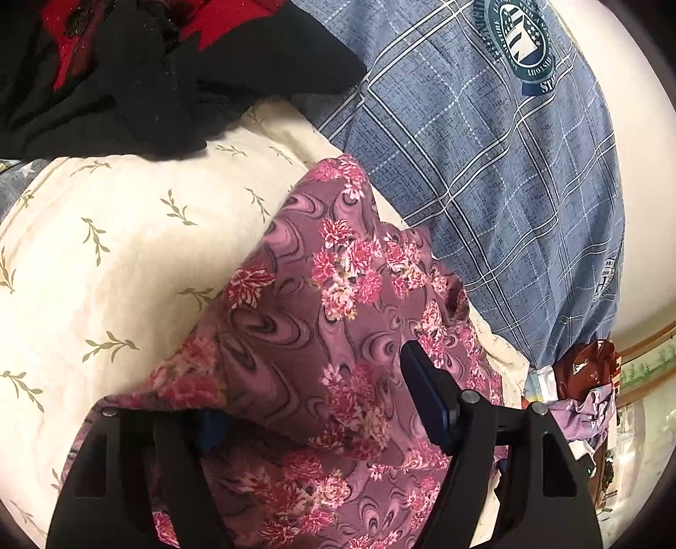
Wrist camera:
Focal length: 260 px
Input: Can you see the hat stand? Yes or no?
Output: no
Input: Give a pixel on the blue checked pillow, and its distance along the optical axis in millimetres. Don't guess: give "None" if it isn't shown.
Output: (x=485, y=178), 259 mm
